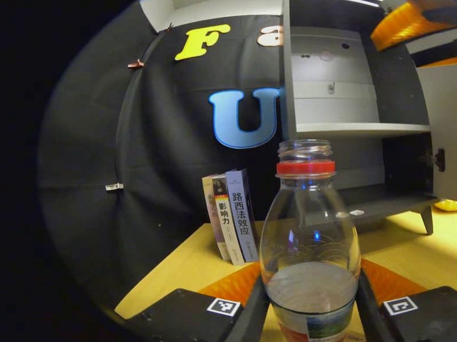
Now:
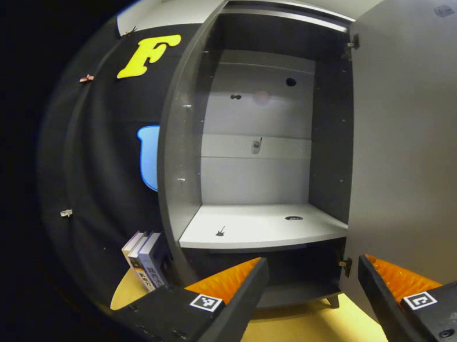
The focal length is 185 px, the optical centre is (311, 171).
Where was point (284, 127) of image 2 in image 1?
[349, 76]
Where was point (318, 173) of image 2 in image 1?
[388, 105]
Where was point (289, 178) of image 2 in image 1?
[363, 115]
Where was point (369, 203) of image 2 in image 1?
[439, 96]
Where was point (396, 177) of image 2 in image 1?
[449, 72]
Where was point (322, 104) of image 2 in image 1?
[377, 56]
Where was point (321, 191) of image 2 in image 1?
[395, 116]
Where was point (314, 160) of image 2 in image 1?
[381, 98]
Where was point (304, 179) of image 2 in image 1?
[375, 116]
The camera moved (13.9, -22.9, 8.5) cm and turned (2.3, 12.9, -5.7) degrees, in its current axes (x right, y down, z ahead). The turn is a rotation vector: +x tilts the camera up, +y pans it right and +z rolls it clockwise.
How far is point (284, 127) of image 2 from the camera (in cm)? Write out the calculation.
Match in image 1: (349, 76)
Lens distortion: too large to triangulate
Depth ≈ 59.7 cm
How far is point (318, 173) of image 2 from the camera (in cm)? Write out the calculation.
Match in image 1: (388, 105)
Lens distortion: too large to triangulate
Depth ≈ 55.4 cm
